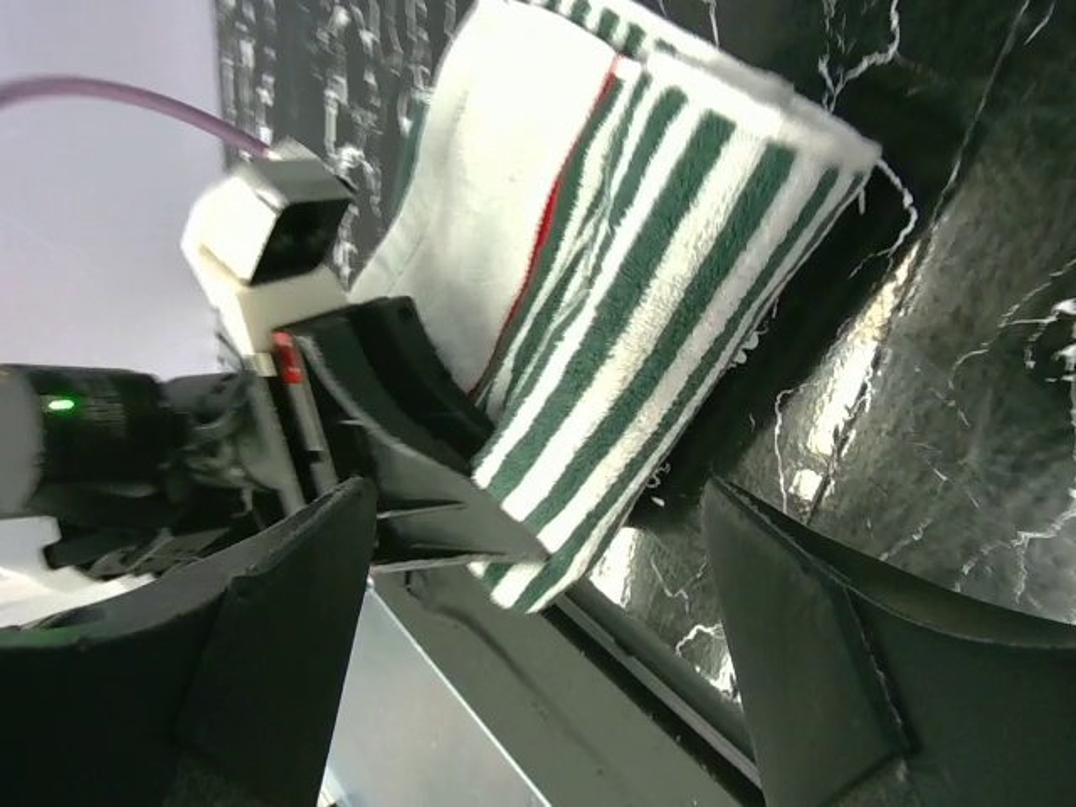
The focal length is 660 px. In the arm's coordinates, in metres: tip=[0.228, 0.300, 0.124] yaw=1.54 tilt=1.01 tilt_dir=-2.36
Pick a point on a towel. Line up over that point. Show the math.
Towel: at (700, 180)
Going straight down, the gripper lands at: (798, 411)
Gap right in the image ≈ -0.007 m
Gap up in the image ≈ 0.072 m
Image right, in the arm's axes = (cos(yaw), sin(yaw)) = (cos(1.54), sin(1.54)) = (0.031, 1.000)
Image up, in the arm's axes = (-sin(yaw), cos(yaw)) = (-1.000, 0.031)
Move = gap right × image right + gap up × image up = -0.007 × (0.031, 1.000) + 0.072 × (-1.000, 0.031) = (-0.072, -0.005) m
New position = tip + move = (0.228, 0.300) + (-0.072, -0.005) = (0.156, 0.295) m
Distance to move = √((-0.072)² + (-0.005)²) = 0.072 m
Lined up already (within 0.02 m)? 0.072 ≥ 0.02, so no
